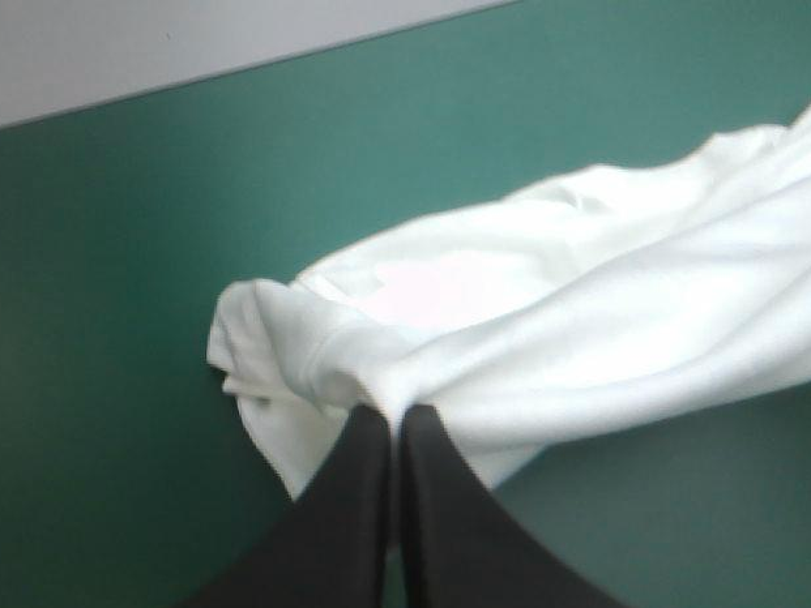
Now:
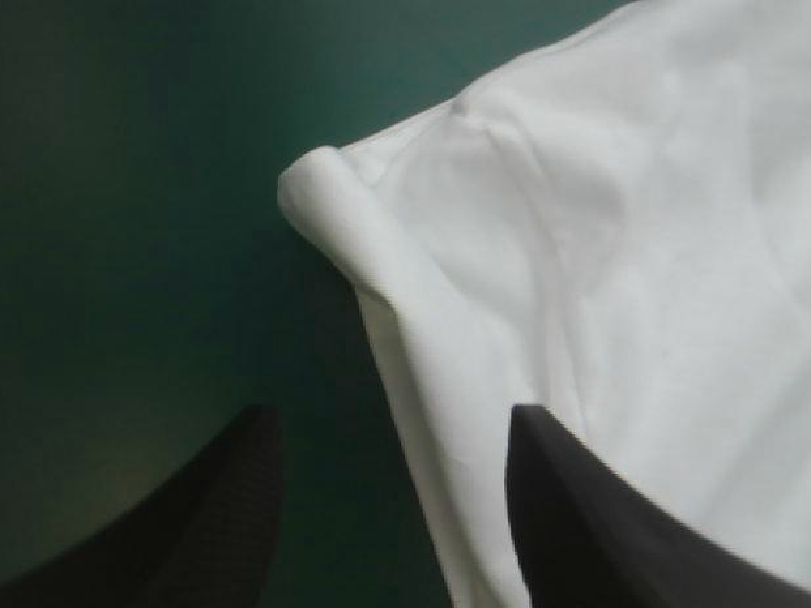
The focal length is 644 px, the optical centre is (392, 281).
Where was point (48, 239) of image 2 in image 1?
out of view
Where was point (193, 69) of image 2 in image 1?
[142, 496]
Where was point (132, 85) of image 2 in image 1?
[94, 517]
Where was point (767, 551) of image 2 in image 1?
out of view
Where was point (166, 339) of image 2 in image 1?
out of view
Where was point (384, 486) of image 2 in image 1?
out of view
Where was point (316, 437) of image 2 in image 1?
out of view
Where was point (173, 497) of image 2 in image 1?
on the gripper
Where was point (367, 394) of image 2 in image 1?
out of view
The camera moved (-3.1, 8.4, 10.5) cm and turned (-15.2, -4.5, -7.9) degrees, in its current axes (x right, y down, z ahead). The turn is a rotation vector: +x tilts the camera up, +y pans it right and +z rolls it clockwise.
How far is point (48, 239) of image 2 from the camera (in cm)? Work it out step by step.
Same point in image 1: out of view, so can't triangulate
Depth by eye ≈ 24.3 cm
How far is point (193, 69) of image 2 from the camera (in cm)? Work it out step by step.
Same point in image 1: (142, 496)
Lens distortion: small
Corrected for the turn = (142, 496) rotated by (15.2, 4.5, 7.9) degrees = (194, 285)
Parallax in y = 285 − 69 = 216 px
Pixels from centre = 285 − 281 = 4 px
Depth = (focal length × move down − pixels from centre × move ahead) / parallax = (644 × 8.4 − 4 × 10.5) / 216 = (5409.6 − 42) / 216 = 5367.6 / 216 = 24.9 cm
